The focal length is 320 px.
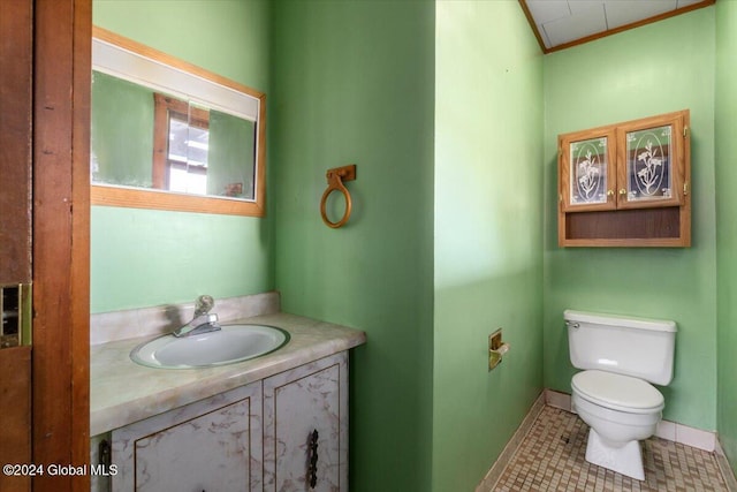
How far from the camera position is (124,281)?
1146 millimetres

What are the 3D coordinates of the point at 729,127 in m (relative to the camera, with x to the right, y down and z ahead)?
(1.70, -0.56, 1.51)

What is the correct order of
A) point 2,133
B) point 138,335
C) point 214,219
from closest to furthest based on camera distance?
point 2,133, point 138,335, point 214,219

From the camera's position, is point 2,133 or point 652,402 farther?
point 652,402

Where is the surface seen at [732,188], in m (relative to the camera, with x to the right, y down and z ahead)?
(1.67, -0.26, 1.47)

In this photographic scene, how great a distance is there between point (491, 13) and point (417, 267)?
4.07ft

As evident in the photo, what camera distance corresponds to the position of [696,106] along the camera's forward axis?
1.79m

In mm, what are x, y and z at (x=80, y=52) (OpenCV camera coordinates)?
(-437, -293, 485)

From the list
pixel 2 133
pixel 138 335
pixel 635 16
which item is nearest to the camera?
pixel 2 133

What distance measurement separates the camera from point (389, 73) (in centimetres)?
117

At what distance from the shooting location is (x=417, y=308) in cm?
110

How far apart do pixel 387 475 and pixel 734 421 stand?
64.3 inches

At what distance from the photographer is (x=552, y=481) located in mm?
1533

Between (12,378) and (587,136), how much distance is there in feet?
8.37

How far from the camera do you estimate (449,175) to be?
1.13m

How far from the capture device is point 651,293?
1905 millimetres

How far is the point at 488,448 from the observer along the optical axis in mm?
1461

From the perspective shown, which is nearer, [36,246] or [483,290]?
[36,246]

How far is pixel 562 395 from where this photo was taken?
2182 mm

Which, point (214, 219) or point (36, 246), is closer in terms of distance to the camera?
point (36, 246)

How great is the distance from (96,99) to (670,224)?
9.28ft

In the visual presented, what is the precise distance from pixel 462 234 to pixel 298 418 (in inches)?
33.9

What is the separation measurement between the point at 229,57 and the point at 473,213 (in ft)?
4.21
